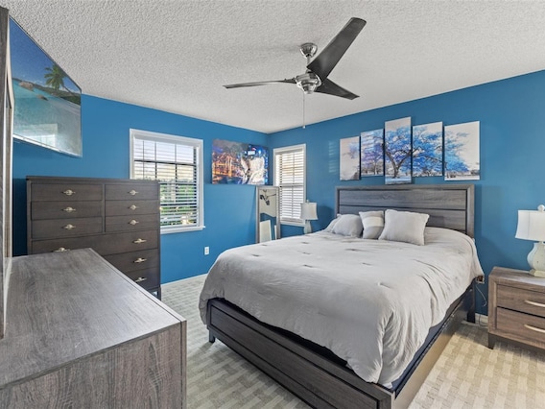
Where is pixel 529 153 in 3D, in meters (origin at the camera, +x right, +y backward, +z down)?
(2.60, -2.72, -0.52)

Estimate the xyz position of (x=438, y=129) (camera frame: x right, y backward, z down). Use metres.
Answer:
(2.02, -3.28, -0.92)

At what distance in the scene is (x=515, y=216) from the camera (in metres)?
2.80

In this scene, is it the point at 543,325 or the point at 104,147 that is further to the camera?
the point at 104,147

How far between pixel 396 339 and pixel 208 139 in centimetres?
400

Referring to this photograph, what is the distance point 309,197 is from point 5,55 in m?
4.33

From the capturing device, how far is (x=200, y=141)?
444 centimetres

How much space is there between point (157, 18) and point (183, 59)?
1.82ft

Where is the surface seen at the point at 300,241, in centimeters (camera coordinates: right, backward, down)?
(33, -313, 43)

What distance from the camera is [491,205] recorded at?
295 cm

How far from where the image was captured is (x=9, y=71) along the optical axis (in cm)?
115

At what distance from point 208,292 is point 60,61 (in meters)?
2.49

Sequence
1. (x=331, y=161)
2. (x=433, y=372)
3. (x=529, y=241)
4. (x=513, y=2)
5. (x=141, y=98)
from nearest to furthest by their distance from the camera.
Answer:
(x=513, y=2)
(x=433, y=372)
(x=529, y=241)
(x=141, y=98)
(x=331, y=161)

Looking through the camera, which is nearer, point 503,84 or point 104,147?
point 503,84

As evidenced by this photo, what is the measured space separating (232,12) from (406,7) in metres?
1.14

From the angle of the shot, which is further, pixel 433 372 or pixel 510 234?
pixel 510 234

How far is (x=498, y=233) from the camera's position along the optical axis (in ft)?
9.56

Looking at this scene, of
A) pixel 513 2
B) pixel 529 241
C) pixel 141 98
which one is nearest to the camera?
pixel 513 2

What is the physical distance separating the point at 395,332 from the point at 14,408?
1491 millimetres

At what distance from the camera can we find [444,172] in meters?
3.25

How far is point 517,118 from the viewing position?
9.11 ft

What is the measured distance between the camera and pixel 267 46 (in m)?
2.23

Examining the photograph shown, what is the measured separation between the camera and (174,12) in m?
1.83
